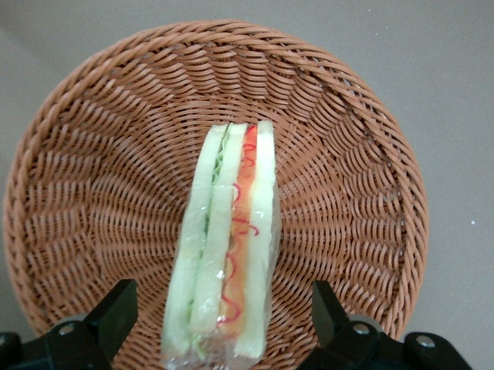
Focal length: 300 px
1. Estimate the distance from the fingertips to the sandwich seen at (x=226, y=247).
2 cm
